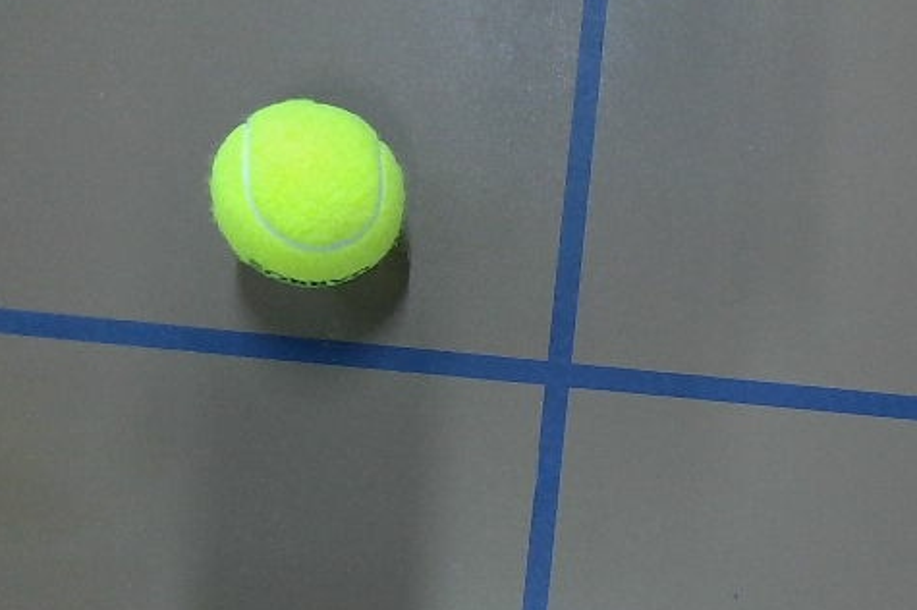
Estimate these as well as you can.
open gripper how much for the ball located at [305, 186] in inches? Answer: I'd put it at 2.6 inches.
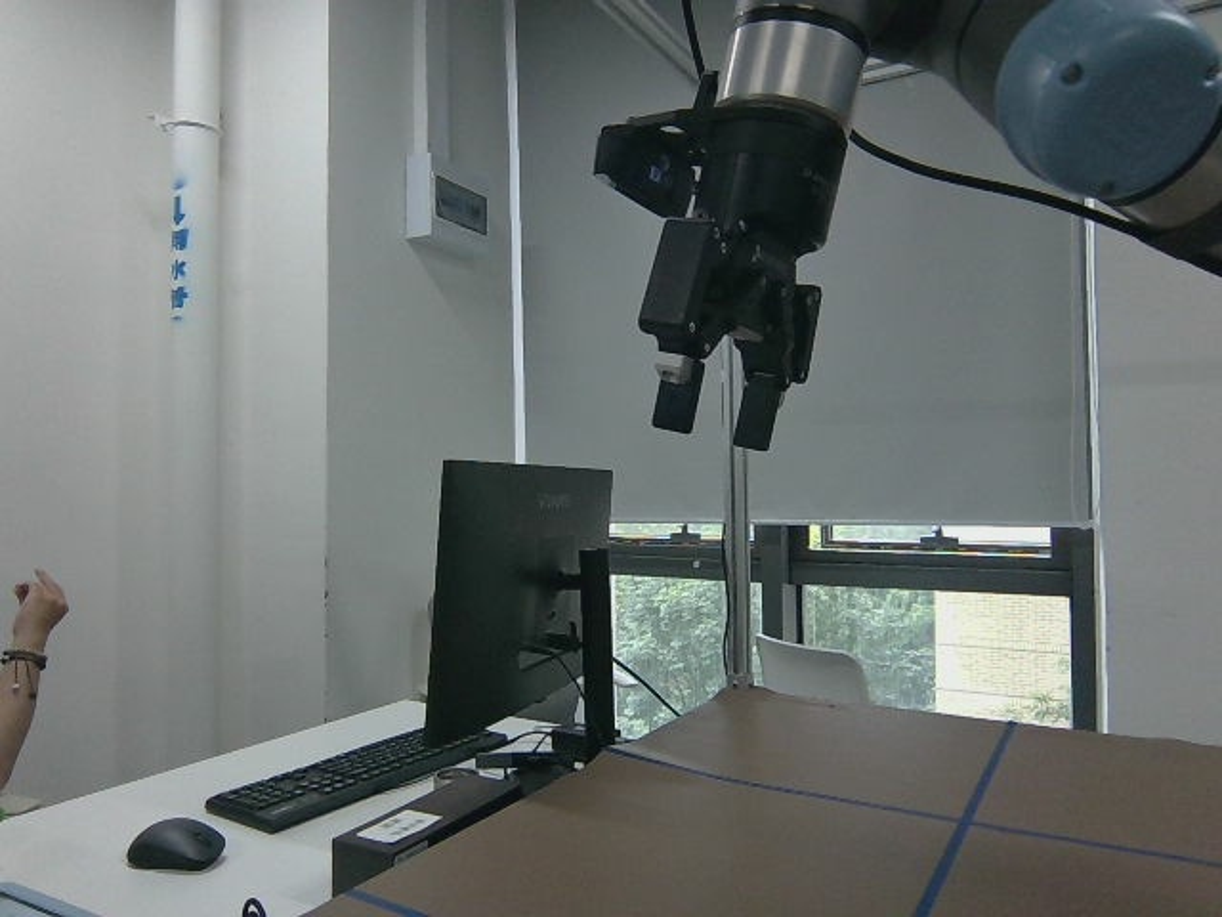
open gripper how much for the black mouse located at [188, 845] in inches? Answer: I'd put it at 2.3 inches.
